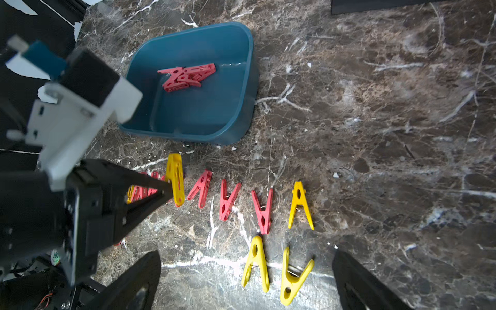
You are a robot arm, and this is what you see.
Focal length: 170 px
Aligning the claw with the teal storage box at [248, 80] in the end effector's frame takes 0.002 metres right and 0.072 metres up.
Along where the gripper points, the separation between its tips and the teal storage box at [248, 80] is 0.180 metres.
